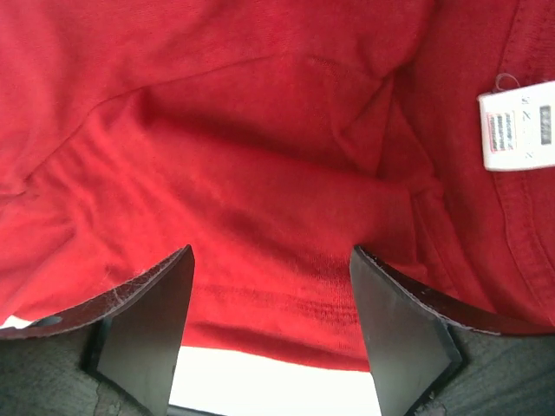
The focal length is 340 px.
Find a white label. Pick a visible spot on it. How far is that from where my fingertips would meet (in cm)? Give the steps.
Where the fingertips would meet: pixel (271, 256), depth ≈ 14.9 cm
White label: pixel (519, 130), depth ≈ 10.8 cm
Ahead = object depth - fingertip depth = 10.8 - 14.9 = -4.1 cm
Right of the fingertips ≈ 8.0 cm
Down from the fingertips ≈ -4.6 cm
Distance = √(ahead² + right² + down²) = √((-4.1)² + 8.0² + (-4.6)²) = 10.1 cm
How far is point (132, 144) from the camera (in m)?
0.167
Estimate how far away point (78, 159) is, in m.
0.188
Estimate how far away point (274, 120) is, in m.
0.140
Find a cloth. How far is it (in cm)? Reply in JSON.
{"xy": [260, 156], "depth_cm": 14.6}
